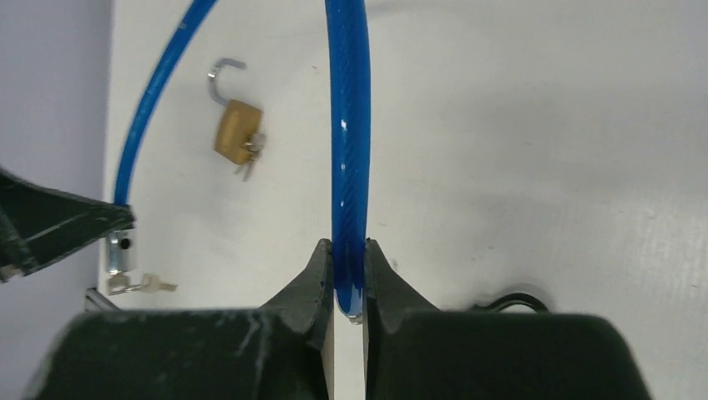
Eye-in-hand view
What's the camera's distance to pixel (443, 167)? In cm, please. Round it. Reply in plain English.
Pixel (443, 167) has a depth from the camera of 29 centimeters.
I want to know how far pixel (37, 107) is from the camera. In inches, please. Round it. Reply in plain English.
The distance from the camera to pixel (37, 107) is 25 inches.
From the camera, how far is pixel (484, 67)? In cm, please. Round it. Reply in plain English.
Pixel (484, 67) lies at roughly 27 centimeters from the camera.
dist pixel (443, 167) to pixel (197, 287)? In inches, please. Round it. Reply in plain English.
Between pixel (443, 167) and pixel (197, 287), the distance is 15 inches.
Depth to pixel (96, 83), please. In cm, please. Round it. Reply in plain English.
The range from the camera to pixel (96, 83) is 70 centimeters.
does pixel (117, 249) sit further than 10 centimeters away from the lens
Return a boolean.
true
